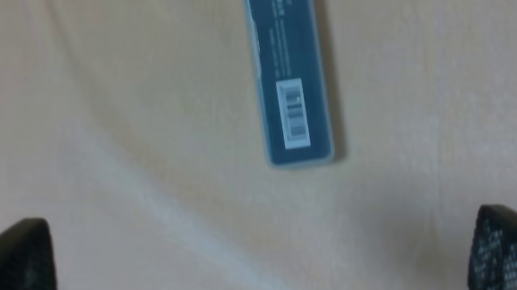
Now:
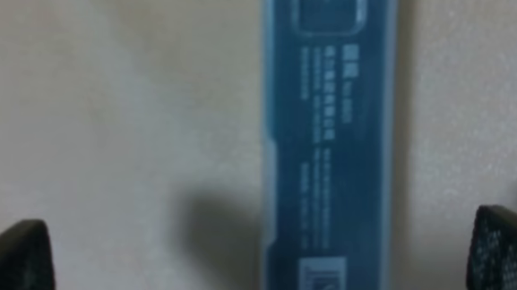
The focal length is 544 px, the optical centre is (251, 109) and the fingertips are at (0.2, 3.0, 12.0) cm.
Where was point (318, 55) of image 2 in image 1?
out of view
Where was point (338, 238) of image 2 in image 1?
[295, 68]
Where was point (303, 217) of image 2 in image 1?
[274, 59]
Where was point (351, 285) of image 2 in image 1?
[306, 93]
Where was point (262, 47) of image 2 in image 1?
out of view
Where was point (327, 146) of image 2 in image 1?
[281, 18]
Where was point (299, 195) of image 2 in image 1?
[270, 47]
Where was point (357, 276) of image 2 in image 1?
[308, 87]
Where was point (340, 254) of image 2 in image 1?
[298, 77]
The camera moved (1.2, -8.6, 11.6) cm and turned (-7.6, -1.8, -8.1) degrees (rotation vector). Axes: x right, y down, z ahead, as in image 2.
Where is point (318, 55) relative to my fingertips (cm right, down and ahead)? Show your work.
Match in image 1: out of view, so can't triangulate
Depth ≈ 13.9 cm
Right of the camera = (x − centre x) × depth / focal length = (318 − 251) × 13.9 / 544 = 1.7 cm
Down from the camera = (y − centre y) × depth / focal length = (55 − 109) × 13.9 / 544 = -1.4 cm
Offset = (right, down, depth) − fingertips = (1.7, -1.4, 13.9) − (0.2, 3.0, 12.0) = (1.5, -4.4, 1.9) cm
Would the fingertips close on that exact spot? no
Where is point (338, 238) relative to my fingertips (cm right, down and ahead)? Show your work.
Match in image 1: (295, 68)
Lens distortion: small
With the camera's turn undone = (295, 68) rotated by (7.6, 1.8, 8.1) degrees = (324, 2)
Disparity in y = 2 − 238 = -236 px
Pixels from centre = 2 − 109 = -107 px
Depth = (focal length × move down − pixels from centre × move ahead) / disparity = (544 × (-8.6) − (-107) × 11.6) / (-236) = (-4678.4 − (-1241.2)) / (-236) = -3437.2 / (-236) = 14.6 cm
Right of the camera = (x − centre x) × depth / focal length = (338 − 251) × 14.6 / 544 = 2.3 cm
Down from the camera = (y − centre y) × depth / focal length = (238 − 109) × 14.6 / 544 = 3.5 cm
Offset = (right, down, depth) − fingertips = (2.3, 3.5, 14.6) − (0.2, 3.0, 12.0) = (2.1, 0.5, 2.6) cm
Would the fingertips close on that exact spot? no
